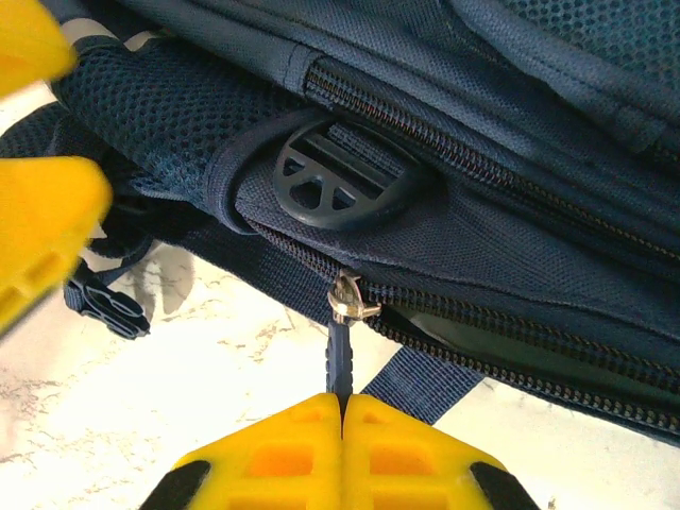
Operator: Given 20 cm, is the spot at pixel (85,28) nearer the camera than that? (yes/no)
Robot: yes
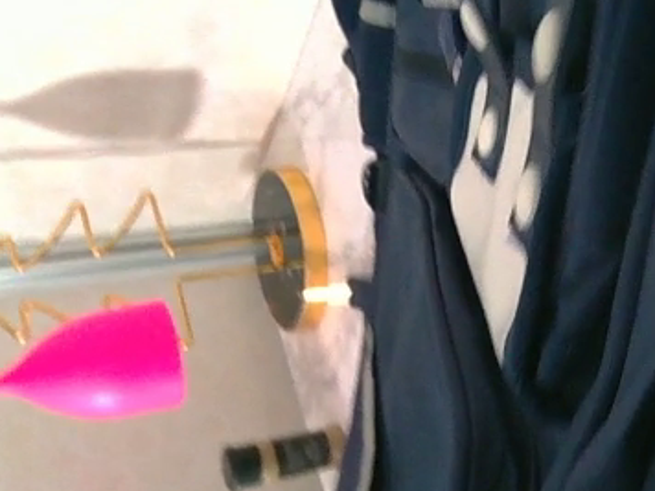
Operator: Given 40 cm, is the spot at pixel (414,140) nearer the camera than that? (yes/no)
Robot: yes
